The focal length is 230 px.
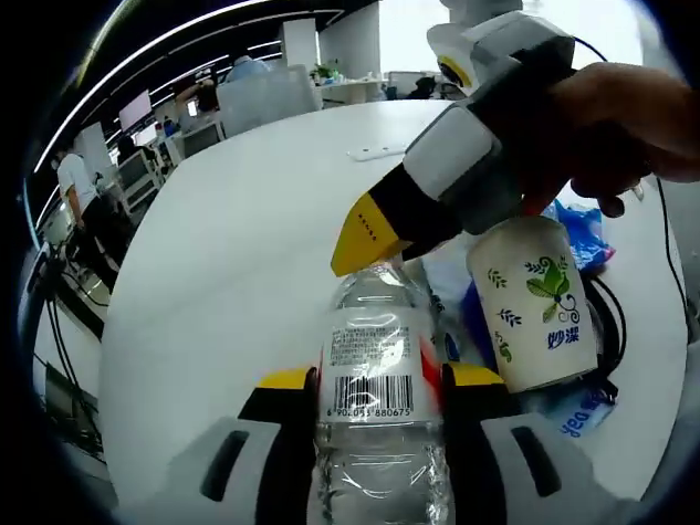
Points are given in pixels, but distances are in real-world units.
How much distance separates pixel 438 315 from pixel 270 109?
1.132m

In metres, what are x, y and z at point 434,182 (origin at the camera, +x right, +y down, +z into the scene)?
(0.029, -0.028, 0.075)

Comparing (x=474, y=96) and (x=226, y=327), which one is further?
(x=226, y=327)

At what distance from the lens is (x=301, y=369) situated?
0.320 ft

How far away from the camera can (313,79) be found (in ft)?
8.285

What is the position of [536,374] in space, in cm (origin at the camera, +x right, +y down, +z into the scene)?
(7.4, 4.5, 6.3)

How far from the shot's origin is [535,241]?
8.5cm

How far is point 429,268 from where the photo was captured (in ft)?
0.564

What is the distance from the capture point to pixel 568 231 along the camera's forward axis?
0.162m

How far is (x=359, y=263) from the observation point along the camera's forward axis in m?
0.112

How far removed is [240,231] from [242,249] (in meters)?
0.035

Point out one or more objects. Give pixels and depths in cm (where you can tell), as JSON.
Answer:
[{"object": "white paper cup", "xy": [539, 301], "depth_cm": 7.3}, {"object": "dark cable", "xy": [608, 312]}, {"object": "white table", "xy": [239, 251], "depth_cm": 22.4}, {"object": "clear plastic water bottle", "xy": [377, 428]}]

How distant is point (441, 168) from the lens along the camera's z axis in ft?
0.234

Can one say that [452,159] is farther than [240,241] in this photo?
No

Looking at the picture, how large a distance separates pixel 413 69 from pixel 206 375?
4.081m

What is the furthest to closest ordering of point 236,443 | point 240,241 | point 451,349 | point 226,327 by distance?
point 240,241, point 226,327, point 451,349, point 236,443

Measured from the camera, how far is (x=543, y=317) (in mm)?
70

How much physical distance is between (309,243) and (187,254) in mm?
164
